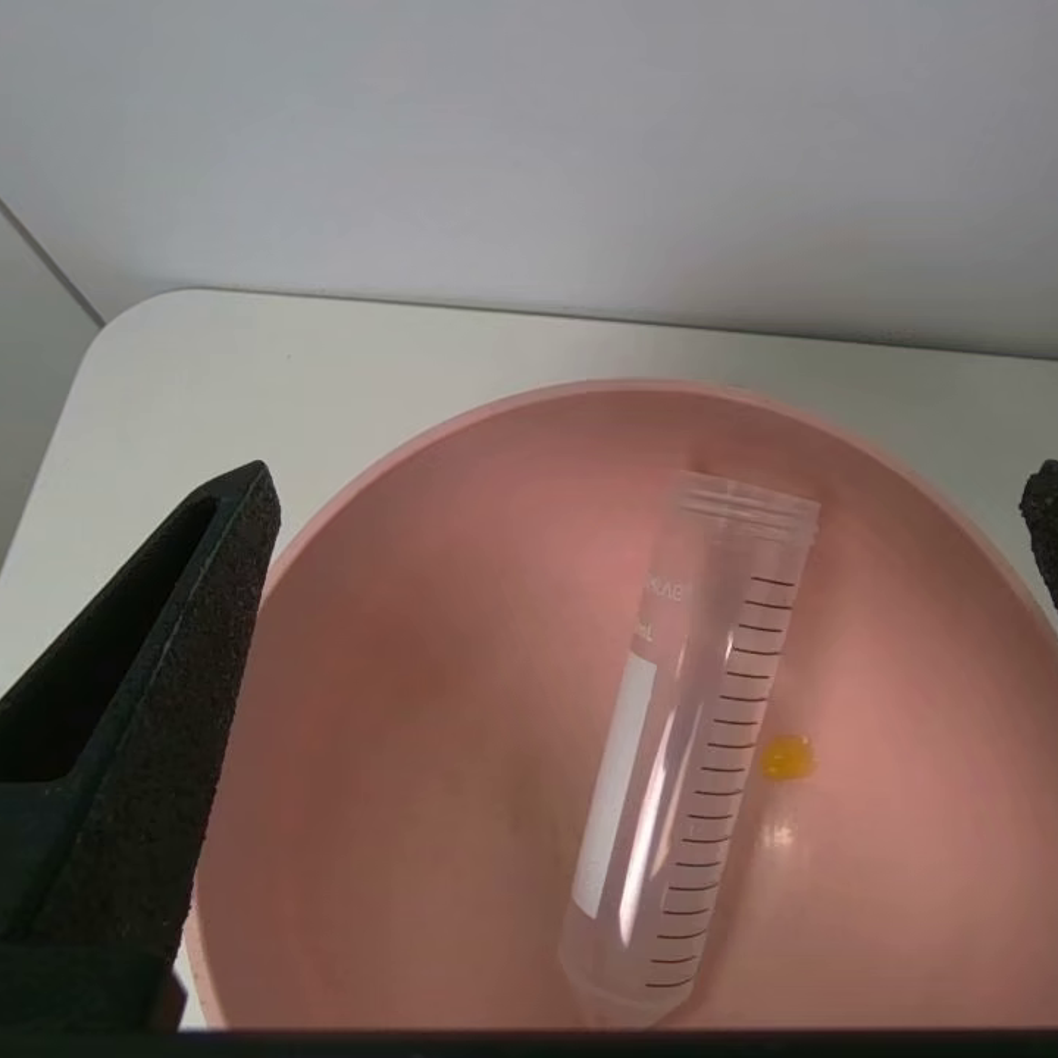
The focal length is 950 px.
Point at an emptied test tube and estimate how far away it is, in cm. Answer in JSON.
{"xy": [691, 751], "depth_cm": 18.2}
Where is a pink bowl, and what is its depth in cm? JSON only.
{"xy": [351, 823], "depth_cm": 19.0}
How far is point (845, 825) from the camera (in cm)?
20.8
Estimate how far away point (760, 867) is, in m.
0.213
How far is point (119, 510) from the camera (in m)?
0.259
